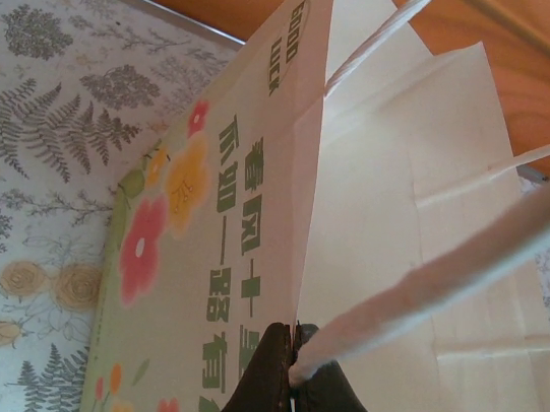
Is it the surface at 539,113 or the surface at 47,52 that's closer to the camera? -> the surface at 47,52
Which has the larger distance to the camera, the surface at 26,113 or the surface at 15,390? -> the surface at 26,113
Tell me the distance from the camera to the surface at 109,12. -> 43.0cm
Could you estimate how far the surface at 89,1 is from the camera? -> 42.4cm
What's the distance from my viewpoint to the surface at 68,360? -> 29.8cm
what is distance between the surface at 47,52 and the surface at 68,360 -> 28.3cm
